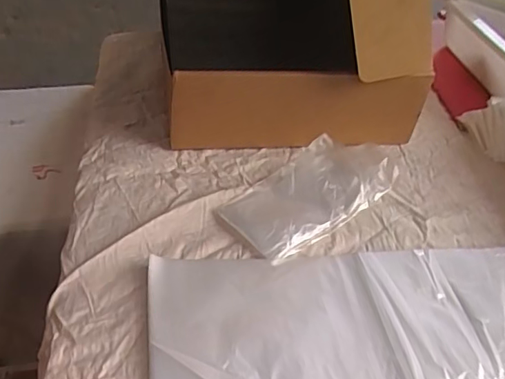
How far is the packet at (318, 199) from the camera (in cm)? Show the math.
Endpoints: (249, 246), (391, 147)
Physical size ≈ 15.9 cm
Size in pixels = √((391 - 249)² + (246 - 147)²) = 173 px
Focal length ≈ 510 px
Distance from the camera = focal length × physical size / size in pixels = 510 × 15.9 / 173 = 46.9 cm
